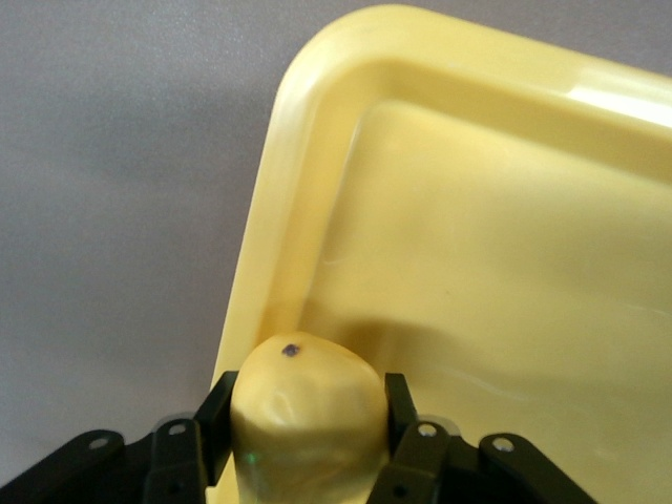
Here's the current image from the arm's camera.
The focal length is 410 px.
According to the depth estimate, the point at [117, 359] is 21.4 cm from the camera.
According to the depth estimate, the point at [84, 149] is 18.3 cm from the camera.
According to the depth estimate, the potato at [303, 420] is 12.2 cm from the camera.
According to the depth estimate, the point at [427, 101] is 14.4 cm from the camera.
